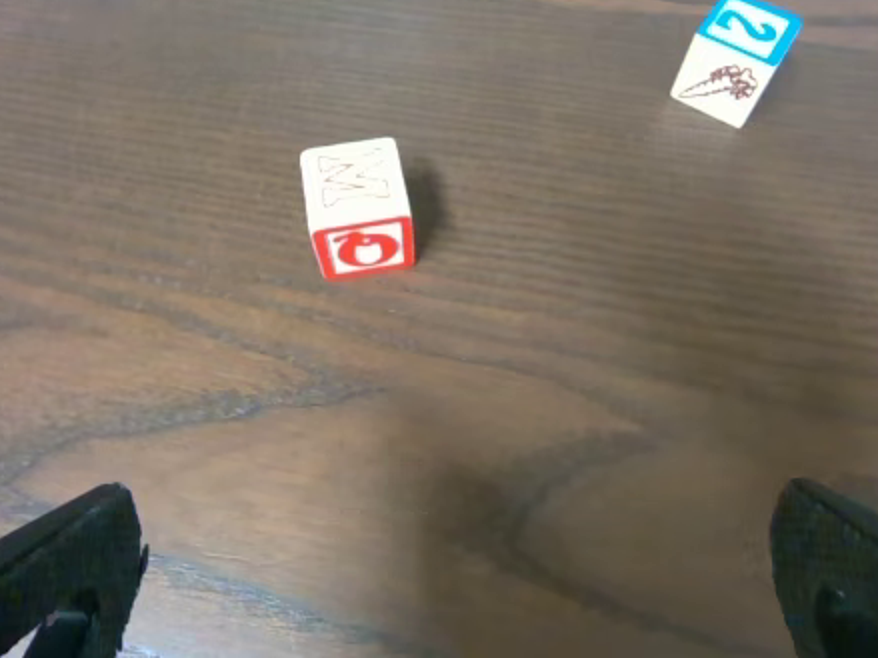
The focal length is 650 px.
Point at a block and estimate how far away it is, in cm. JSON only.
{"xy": [747, 35], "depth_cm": 22.2}
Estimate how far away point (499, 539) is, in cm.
17.5
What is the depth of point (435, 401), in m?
0.193
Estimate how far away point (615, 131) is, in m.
0.241
